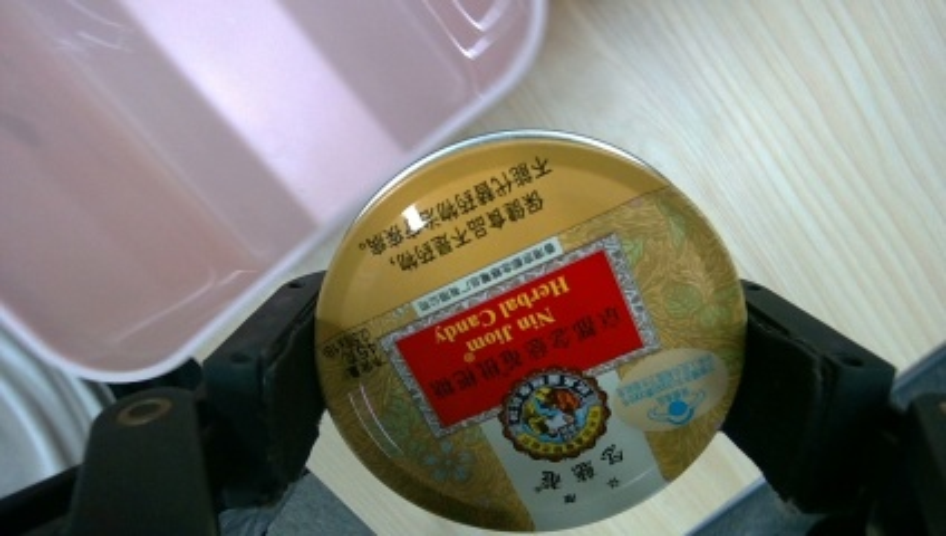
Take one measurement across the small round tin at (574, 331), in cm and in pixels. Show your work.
Actual size: about 6.2 cm
Opposite edges: (317, 331), (744, 331)
Apparent size = 744 - 317 = 427 px
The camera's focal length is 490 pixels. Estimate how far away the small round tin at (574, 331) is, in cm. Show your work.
Distance = focal length * actual size / apparent size = 490 * 6.2 / 427 = 7.1 cm
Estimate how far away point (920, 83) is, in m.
0.258
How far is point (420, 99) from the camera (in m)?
0.238
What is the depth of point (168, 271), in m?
0.245
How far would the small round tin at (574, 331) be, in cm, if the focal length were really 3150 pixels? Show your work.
Distance = focal length * actual size / apparent size = 3150 * 6.2 / 427 = 45.7 cm
